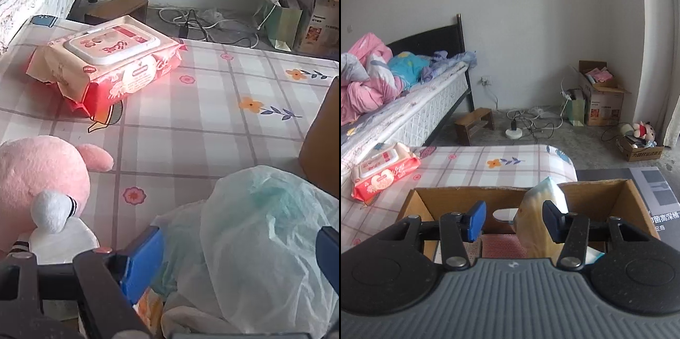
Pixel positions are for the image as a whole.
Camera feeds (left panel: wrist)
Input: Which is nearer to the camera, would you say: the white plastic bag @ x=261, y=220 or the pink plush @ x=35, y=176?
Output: the white plastic bag
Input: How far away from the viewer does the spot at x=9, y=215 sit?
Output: I'd say 24.3 centimetres.
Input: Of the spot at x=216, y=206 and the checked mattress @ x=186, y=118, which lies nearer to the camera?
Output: The spot at x=216, y=206 is closer to the camera.
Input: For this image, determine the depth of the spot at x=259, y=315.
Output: Close to 17.6 centimetres.
